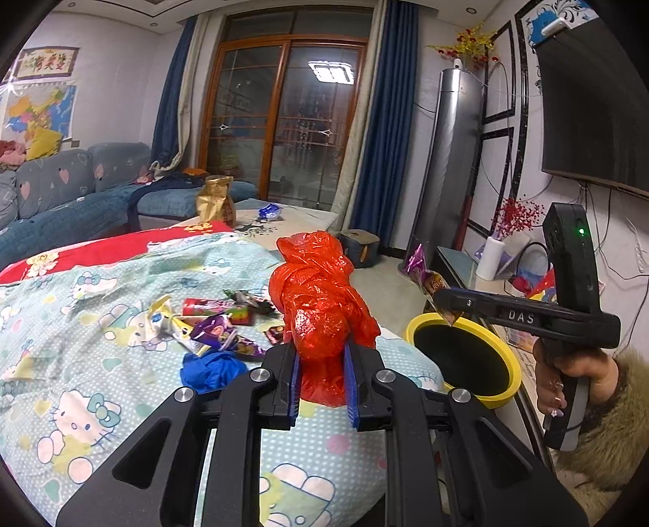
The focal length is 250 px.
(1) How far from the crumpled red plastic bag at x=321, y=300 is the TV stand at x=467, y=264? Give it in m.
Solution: 1.28 m
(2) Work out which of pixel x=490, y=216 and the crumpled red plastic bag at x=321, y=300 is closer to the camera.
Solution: the crumpled red plastic bag at x=321, y=300
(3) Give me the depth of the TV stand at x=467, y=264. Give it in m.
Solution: 1.15 m
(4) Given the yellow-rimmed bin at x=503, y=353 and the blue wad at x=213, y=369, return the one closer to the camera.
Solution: the blue wad
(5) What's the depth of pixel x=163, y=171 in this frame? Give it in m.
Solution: 2.04 m
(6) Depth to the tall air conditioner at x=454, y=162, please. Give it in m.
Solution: 1.55 m
